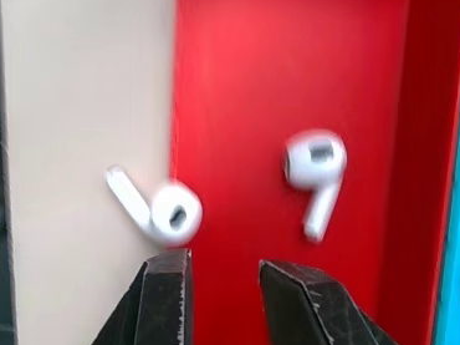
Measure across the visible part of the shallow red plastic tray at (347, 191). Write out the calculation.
Actual size ≈ 7.3 cm
Endpoints: (189, 186), (447, 195)
Apparent size = sqrt((447 - 189)^2 + (195 - 186)^2) = 258 px
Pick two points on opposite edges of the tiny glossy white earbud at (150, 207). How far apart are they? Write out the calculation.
Actual size ≈ 2.6 cm
Endpoints: (120, 200), (201, 220)
Apparent size = sqrt((201 - 120)^2 + (220 - 200)^2) = 83 px
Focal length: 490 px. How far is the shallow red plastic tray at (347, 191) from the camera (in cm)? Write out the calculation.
Depth = focal length * actual size / apparent size = 490 * 7.3 / 258 = 13.9 cm
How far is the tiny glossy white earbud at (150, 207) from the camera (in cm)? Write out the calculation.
Depth = focal length * actual size / apparent size = 490 * 2.6 / 83 = 15.3 cm
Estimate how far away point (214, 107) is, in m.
0.15
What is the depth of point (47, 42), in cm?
14.5
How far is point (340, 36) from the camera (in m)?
0.15
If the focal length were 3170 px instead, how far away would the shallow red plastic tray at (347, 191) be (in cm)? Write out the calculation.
Depth = focal length * actual size / apparent size = 3170 * 7.3 / 258 = 89.7 cm
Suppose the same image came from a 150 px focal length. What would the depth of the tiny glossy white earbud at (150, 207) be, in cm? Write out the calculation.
Depth = focal length * actual size / apparent size = 150 * 2.6 / 83 = 4.7 cm
